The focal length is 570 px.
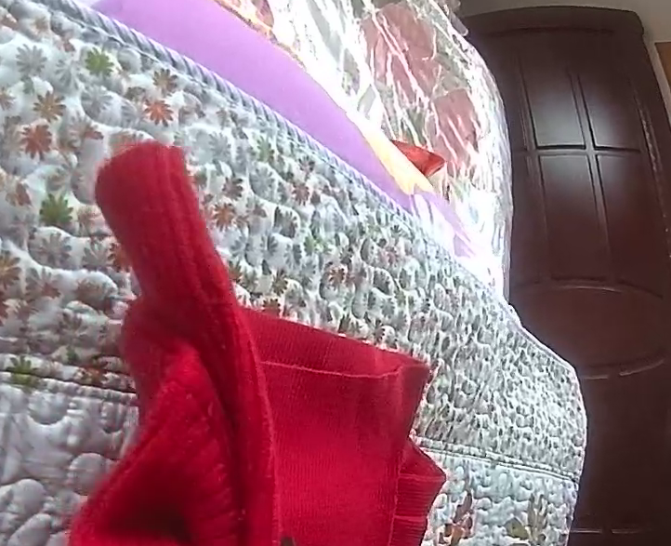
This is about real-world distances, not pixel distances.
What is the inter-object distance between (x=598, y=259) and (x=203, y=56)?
1.207 m

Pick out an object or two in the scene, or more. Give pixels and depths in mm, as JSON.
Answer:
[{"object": "red knit", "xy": [218, 517], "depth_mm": 89}, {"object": "dark wooden door", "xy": [600, 333], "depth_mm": 1218}]

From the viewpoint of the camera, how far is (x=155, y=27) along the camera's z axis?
25.9 centimetres

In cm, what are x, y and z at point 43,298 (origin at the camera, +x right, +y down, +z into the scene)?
(-12.1, 0.7, 21.6)

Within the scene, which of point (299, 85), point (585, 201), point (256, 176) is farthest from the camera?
point (585, 201)

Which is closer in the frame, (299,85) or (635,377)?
(299,85)

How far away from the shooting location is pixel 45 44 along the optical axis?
20.8cm

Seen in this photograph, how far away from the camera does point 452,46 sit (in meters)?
1.130

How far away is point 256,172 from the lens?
0.984ft

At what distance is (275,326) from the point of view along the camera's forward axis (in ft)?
1.036

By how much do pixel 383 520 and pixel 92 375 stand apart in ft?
0.882

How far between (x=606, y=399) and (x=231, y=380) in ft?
4.186

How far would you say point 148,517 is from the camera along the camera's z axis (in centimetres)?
8.9

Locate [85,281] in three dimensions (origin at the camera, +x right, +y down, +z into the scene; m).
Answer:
(-0.106, 0.001, 0.229)

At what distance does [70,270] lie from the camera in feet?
0.737

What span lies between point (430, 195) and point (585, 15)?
1.360m

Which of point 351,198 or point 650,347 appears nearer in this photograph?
point 351,198

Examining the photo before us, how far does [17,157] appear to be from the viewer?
204 mm
